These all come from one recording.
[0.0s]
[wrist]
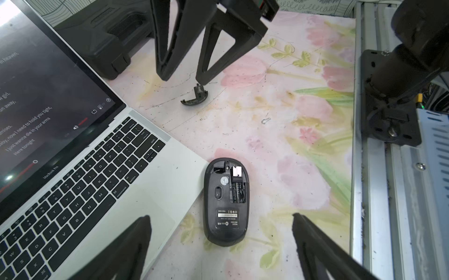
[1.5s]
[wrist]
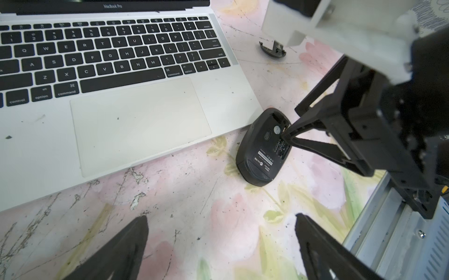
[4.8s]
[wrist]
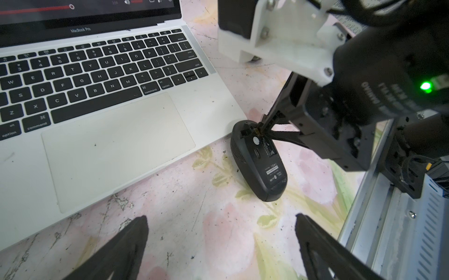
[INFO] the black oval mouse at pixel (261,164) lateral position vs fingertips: Right by 0.05 metres
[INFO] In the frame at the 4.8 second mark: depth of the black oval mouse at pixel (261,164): 0.18 metres
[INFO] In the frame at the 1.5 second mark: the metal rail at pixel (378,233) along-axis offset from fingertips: 0.08 metres
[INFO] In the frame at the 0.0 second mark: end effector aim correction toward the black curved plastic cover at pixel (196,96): Left by 0.05 metres; up by 0.01 metres
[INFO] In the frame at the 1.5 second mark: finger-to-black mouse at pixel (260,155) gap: 0.10 metres
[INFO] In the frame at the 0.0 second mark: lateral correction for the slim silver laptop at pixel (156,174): Left
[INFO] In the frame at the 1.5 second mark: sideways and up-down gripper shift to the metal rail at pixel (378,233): Right by 0.22 metres; down by 0.13 metres
